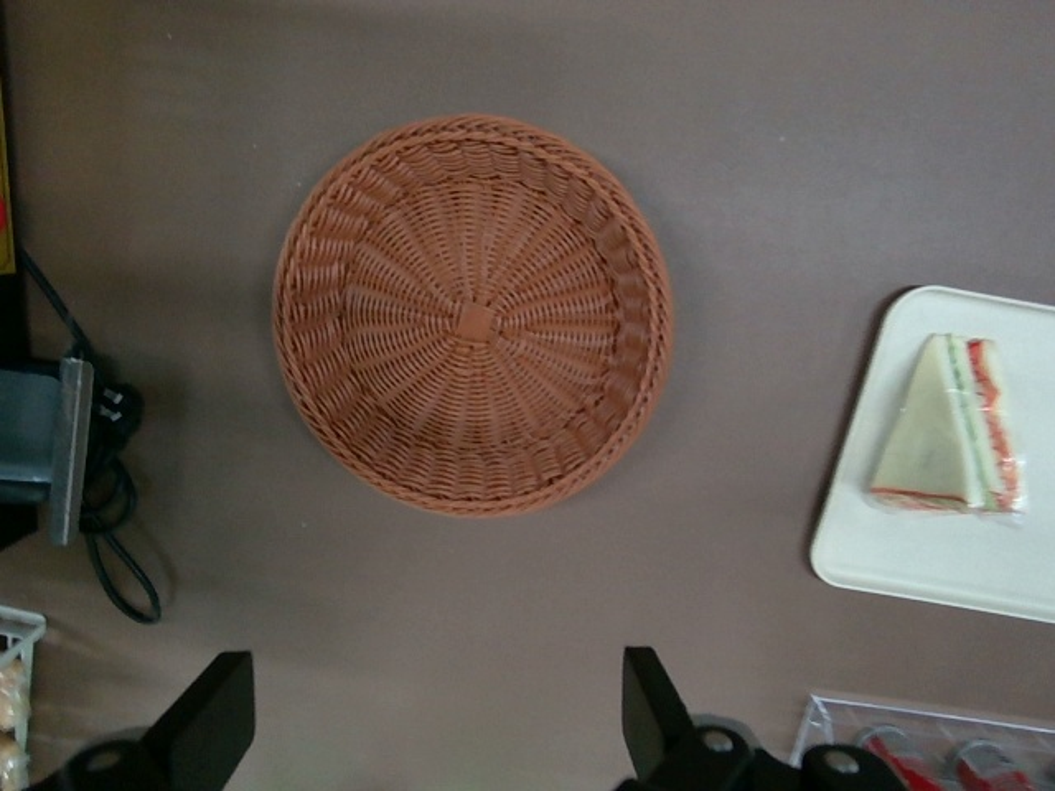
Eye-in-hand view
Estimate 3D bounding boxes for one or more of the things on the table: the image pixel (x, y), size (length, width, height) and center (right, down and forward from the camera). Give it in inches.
- brown wicker basket: [473, 315]; [11.2, 11.1, 2.3]; [-1.6, -2.1, 19.4] in

